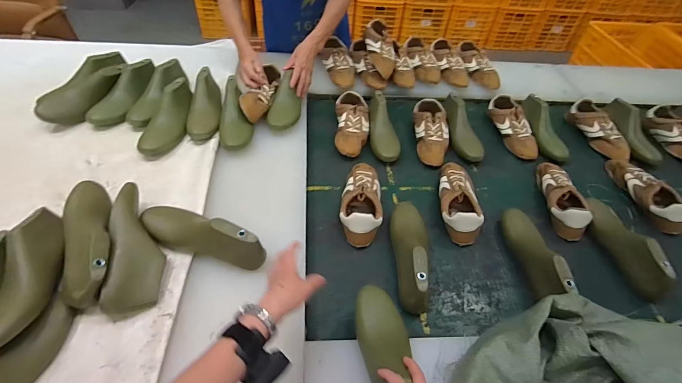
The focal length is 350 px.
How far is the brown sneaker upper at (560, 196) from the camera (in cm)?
93.7
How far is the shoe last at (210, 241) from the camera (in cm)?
69.3
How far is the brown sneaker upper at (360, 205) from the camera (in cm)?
87.0
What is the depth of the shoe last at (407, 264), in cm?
76.8
